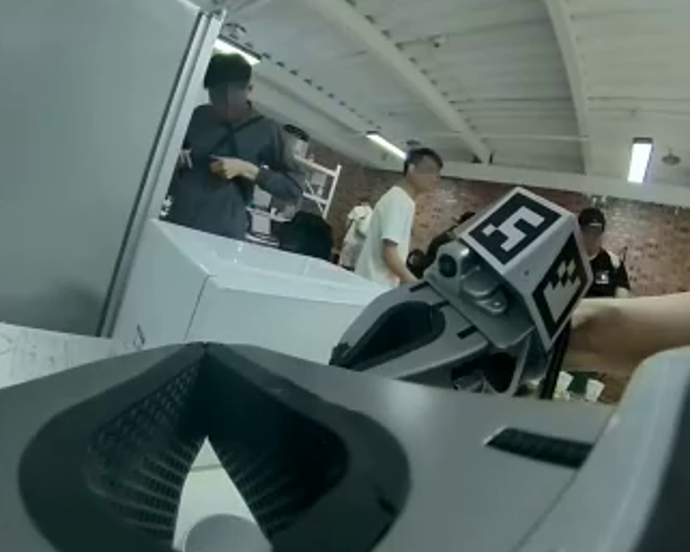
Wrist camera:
[request] Does the camera see the spot at (216, 368) from a shorter distance than the spot at (123, 394)?
(a) No (b) Yes
[reply] a
[request] What's the range from the camera to the spot at (390, 153)?
(a) 6.79 m (b) 9.77 m (c) 4.72 m (d) 14.06 m
[reply] c
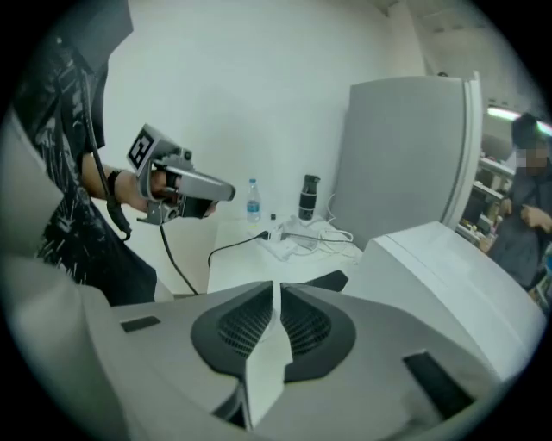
[request] Does the camera see the spot at (248, 281) from a shorter distance than the spot at (328, 245)?
(a) No (b) Yes
[reply] b
[request] What's the range from the camera to the spot at (288, 164)?
(a) 0.08 m (b) 0.66 m (c) 0.32 m (d) 0.16 m
[reply] b
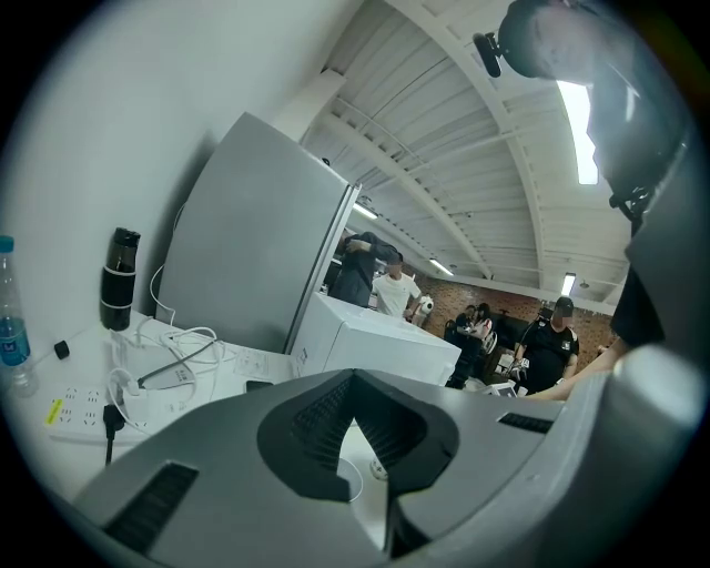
[request] Does the camera see the spot at (438, 224) from a shorter distance than the spot at (466, 376)?
(a) Yes (b) No
[reply] b
[request] What's the range from the camera to the spot at (466, 254)?
(a) 1.07 m (b) 3.64 m (c) 1.97 m (d) 0.58 m
[reply] b
